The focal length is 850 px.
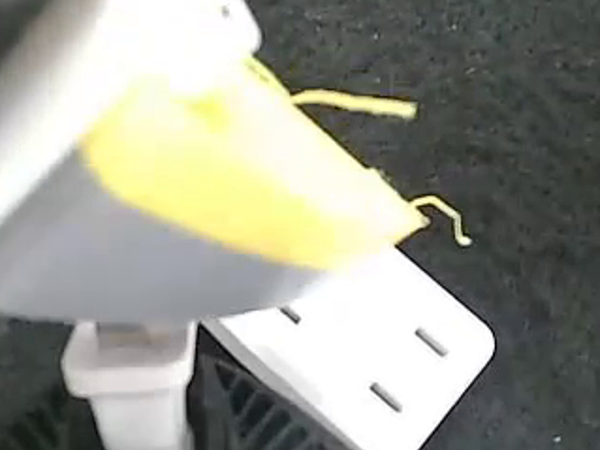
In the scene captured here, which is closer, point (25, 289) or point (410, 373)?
point (25, 289)

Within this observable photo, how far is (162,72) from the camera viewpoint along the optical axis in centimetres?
6.2

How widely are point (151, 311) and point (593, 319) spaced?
0.116m

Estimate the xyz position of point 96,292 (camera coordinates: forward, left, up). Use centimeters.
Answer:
(7.2, 1.7, -0.6)

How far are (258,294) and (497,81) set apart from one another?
106 millimetres

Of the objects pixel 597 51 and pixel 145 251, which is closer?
pixel 145 251

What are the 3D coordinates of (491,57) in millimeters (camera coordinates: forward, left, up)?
(176, -38, 33)

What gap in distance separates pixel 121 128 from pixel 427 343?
8.9cm

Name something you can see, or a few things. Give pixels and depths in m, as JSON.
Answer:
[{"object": "socket", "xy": [380, 360], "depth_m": 0.138}]

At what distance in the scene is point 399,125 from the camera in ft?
0.557

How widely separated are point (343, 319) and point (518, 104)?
6.4cm

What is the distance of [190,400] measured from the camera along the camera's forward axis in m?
0.122

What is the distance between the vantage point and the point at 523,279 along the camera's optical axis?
0.169 m

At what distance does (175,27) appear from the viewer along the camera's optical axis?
60 millimetres

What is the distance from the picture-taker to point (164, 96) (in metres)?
0.062

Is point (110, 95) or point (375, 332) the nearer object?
point (110, 95)

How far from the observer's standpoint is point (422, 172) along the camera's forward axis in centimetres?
16.9

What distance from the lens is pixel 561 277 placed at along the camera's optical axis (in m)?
0.170
